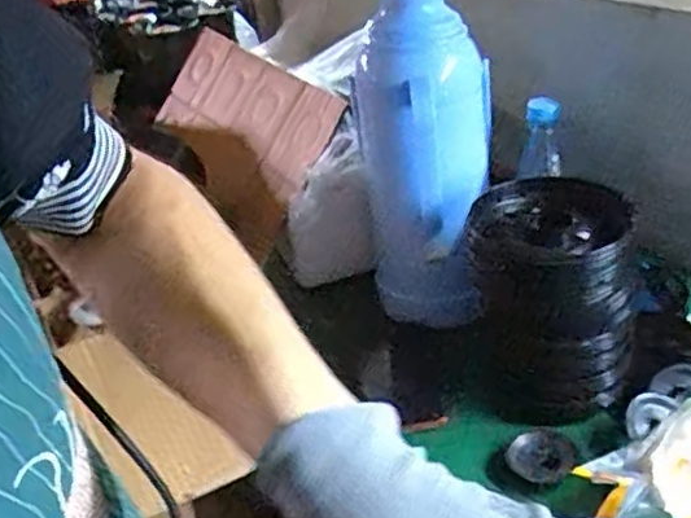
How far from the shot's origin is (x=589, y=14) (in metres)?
0.795

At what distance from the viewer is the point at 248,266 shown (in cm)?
36.0

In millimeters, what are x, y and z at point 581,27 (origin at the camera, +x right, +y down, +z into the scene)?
(255, -251, 819)

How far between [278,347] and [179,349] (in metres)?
0.045

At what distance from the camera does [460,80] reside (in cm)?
73.7

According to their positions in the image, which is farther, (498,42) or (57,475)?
(498,42)

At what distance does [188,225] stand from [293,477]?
0.144 metres

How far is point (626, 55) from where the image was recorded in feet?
2.613

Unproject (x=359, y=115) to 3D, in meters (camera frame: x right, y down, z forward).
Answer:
(0.015, -0.147, 0.792)

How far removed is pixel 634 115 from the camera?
85.5 centimetres

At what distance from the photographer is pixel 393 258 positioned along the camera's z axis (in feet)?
2.815

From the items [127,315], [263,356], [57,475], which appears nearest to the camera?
[57,475]

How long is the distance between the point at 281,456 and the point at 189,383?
0.077 meters

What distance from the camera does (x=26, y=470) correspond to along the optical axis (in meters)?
0.261

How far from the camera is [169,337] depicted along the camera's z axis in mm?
334

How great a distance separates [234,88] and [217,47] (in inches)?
4.10

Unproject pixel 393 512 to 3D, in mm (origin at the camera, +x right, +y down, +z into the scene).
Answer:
(16, 84, 257)

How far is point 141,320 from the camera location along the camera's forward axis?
13.82 inches

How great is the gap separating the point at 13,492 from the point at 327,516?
0.099 m

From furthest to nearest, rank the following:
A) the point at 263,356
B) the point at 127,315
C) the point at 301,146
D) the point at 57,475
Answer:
the point at 301,146
the point at 127,315
the point at 263,356
the point at 57,475

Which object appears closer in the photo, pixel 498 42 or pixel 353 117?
pixel 353 117

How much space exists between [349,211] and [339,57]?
21.9cm

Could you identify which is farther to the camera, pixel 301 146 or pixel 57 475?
pixel 301 146
